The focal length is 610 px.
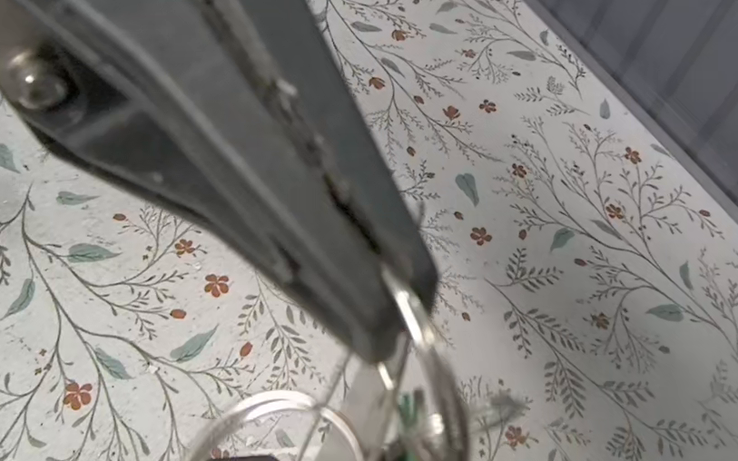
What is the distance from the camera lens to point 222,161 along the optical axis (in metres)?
0.063

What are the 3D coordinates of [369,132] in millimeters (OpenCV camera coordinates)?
(0, -10, 65)

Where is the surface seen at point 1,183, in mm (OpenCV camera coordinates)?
(-250, -34, 446)

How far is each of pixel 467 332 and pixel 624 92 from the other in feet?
1.098

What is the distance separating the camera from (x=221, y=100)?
2.43 inches

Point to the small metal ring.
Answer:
(436, 361)

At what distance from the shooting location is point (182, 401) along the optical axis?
1.279 ft

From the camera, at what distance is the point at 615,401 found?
16.95 inches

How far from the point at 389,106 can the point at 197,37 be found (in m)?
0.494

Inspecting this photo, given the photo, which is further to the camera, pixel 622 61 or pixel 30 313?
pixel 622 61

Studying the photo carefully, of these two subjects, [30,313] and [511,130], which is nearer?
[30,313]

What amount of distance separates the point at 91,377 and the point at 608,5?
57.8 cm

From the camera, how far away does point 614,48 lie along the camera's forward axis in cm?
64.4

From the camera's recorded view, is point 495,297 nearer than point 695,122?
Yes

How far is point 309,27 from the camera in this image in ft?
0.213

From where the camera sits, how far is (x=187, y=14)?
0.062 meters

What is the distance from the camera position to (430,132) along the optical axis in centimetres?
53.8

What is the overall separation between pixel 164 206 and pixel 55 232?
0.378m
